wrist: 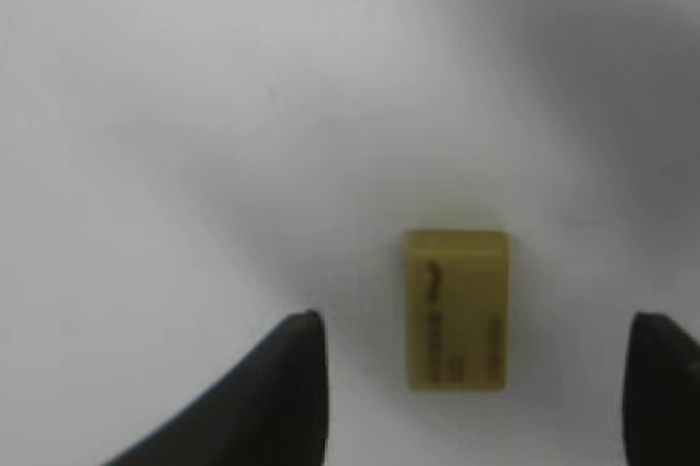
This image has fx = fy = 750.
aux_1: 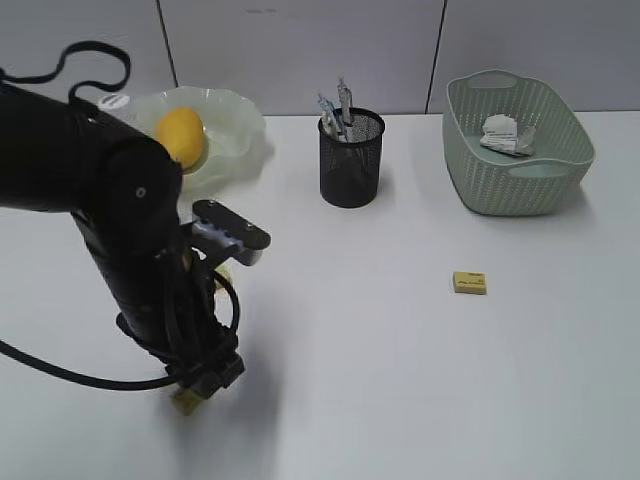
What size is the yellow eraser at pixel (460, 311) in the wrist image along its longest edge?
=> 33 mm
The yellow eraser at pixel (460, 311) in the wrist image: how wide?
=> 21 mm
